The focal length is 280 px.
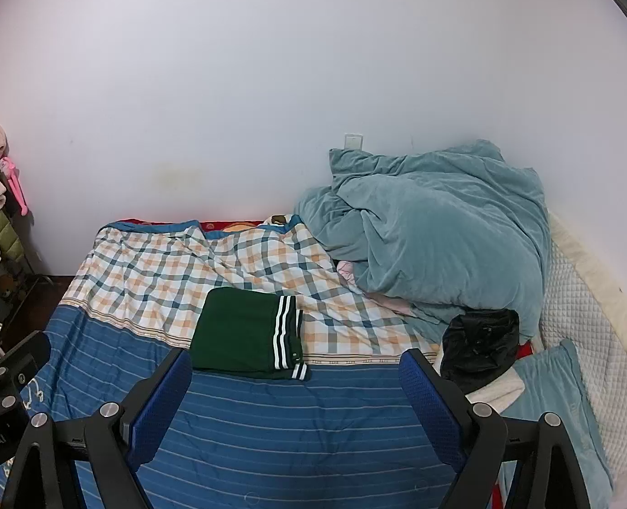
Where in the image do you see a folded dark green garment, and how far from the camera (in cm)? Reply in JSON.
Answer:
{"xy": [249, 333], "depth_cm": 74.0}

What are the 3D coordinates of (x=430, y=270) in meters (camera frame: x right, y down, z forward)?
(0.322, 0.039, 0.716)

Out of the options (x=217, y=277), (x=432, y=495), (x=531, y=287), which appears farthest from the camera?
(x=217, y=277)

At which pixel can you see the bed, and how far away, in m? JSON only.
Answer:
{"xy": [320, 465], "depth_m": 0.515}

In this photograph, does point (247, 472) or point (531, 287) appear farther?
point (531, 287)

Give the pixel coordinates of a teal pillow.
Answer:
[575,403]

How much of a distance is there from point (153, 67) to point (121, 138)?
36.4 centimetres

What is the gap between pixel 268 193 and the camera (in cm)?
121.9

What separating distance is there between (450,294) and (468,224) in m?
0.206

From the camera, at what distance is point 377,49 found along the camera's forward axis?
852mm

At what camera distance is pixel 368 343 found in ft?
2.621

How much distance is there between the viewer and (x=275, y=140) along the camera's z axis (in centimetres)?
107.5

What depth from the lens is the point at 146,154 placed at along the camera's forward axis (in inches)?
40.70

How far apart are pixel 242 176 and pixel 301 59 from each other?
56.3 cm

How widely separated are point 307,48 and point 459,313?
1.061 m

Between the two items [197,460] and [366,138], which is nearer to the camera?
[197,460]

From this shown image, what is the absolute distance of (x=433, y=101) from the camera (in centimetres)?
98.7

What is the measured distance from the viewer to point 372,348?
2.584 feet

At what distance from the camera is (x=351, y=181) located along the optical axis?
1.070m

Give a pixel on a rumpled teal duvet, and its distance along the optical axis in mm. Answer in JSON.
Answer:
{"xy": [433, 229], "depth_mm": 725}

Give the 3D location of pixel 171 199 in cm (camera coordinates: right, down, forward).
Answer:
(-66.3, -27.3, 118.3)
